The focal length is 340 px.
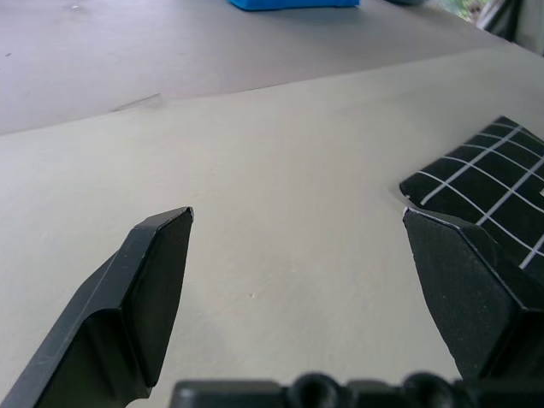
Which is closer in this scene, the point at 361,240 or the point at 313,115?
the point at 361,240

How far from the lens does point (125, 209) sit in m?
0.185

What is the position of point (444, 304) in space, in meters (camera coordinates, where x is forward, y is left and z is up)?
(0.082, -0.042, -0.025)

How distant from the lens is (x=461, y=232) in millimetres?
77

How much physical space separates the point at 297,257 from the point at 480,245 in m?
0.123

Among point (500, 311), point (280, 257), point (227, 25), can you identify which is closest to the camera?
point (500, 311)

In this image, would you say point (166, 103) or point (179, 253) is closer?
point (179, 253)

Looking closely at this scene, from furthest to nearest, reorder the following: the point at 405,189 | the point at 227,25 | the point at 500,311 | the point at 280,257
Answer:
the point at 227,25, the point at 405,189, the point at 280,257, the point at 500,311

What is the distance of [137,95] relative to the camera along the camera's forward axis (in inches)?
10.14

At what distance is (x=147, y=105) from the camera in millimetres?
252

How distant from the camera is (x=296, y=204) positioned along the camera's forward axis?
21.7 centimetres

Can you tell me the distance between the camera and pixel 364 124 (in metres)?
0.302

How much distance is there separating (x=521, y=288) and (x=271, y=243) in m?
0.138

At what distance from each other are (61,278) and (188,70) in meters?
0.212

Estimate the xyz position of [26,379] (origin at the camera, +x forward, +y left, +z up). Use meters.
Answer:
(0.053, 0.039, -0.028)

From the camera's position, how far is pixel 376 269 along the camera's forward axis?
19.6cm

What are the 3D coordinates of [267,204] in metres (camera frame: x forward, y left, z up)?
(0.212, 0.003, 0.000)

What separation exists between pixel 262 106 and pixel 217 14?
0.196 meters

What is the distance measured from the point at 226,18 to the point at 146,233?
40.1cm

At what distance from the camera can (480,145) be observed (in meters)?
0.309

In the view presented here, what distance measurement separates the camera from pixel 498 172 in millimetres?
279

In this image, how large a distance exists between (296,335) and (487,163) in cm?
23.4

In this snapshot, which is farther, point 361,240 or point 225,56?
point 225,56
